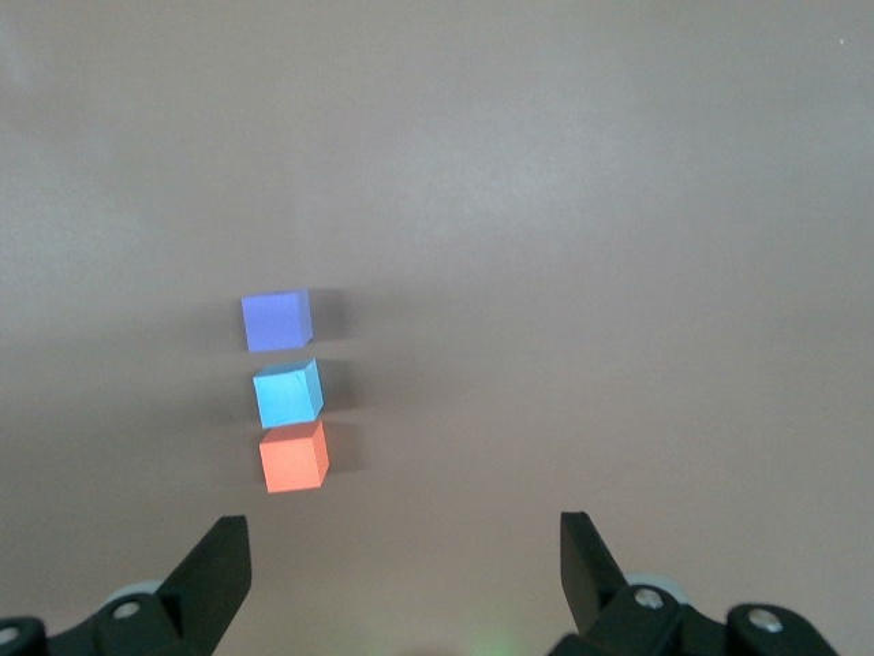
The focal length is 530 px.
- 4 centimeters: is the blue block at x=277, y=320 wider than that? Yes or no?
- yes
- The orange block at x=292, y=450 is how far from the blue block at x=277, y=320? Roughly is fine.
- ~15 centimeters
- Depth reading at the blue block at x=277, y=320? Roughly is fine.
- ~57 centimeters
